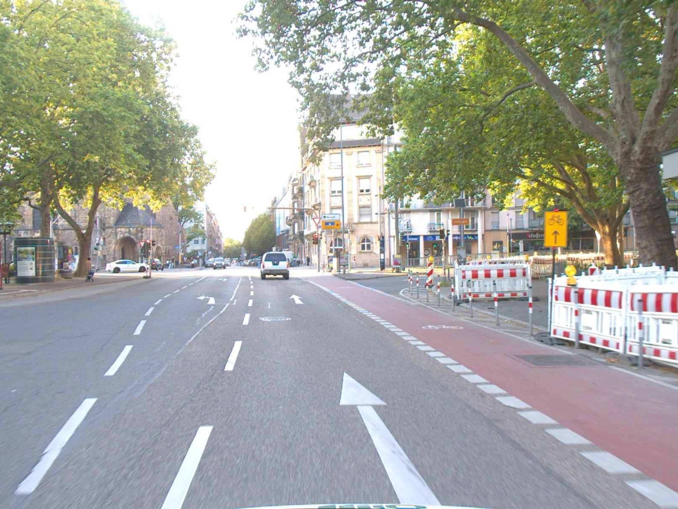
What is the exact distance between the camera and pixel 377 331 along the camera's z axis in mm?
13749

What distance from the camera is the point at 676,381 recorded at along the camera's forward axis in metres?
8.49

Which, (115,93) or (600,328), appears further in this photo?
(115,93)

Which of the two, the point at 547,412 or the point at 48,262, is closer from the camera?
the point at 547,412

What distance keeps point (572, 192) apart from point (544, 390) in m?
38.3

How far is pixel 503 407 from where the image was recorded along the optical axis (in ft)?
22.9

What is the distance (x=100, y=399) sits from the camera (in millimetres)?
7218

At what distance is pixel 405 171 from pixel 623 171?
2687cm

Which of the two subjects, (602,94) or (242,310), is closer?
(242,310)

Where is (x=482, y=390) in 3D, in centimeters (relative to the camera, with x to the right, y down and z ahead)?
(163, 148, 783)

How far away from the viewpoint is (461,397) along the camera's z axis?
7.44m

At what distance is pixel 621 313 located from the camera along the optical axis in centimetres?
1052

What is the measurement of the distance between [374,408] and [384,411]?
0.44ft

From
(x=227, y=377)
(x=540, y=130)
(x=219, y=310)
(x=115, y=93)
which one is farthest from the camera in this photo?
(x=115, y=93)

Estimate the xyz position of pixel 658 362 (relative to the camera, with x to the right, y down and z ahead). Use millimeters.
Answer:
(4619, 1479, 9931)

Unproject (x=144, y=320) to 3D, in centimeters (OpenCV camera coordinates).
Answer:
(-438, 143, 1542)

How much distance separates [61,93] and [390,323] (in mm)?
25870

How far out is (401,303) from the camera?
2201 centimetres

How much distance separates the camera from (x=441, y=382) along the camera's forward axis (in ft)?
27.3

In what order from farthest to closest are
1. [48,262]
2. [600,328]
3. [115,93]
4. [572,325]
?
[48,262], [115,93], [572,325], [600,328]

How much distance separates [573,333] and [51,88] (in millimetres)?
30425

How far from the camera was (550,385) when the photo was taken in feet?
26.5

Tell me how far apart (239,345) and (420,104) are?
2898cm
